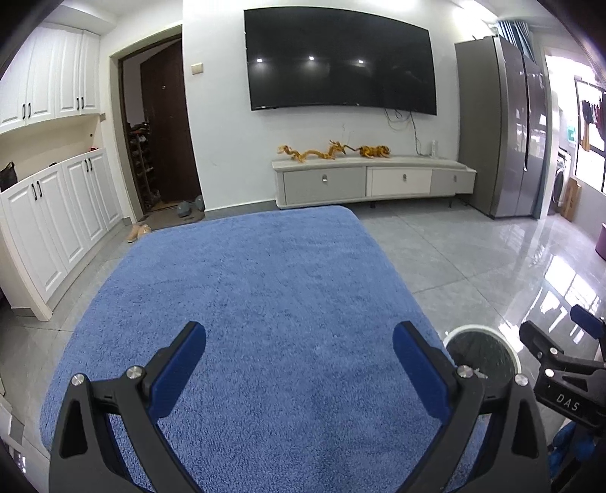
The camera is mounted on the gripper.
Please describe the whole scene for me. A wide-angle view takes in a room with white walls, shiny grey floor tiles and a large blue fabric-covered surface in the foreground. White cupboards and an open dark door are on the left, a television hangs over a low cabinet with golden animal figures, and a grey refrigerator stands on the right. Black robotic arms or grippers with blue pads reach in from the bottom and right edges.
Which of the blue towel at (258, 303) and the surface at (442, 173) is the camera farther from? The surface at (442, 173)
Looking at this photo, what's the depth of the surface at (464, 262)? Approx. 1.10 m
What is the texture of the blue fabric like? Soft and fluffy-looking
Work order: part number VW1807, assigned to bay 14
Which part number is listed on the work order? VW1807
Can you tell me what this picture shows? It shows a bright home interior with a big blue fabric-covered surface in front, black gripper arms at the edges, and a wall-mounted TV above a low cabinet.
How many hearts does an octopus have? An octopus has three hearts.
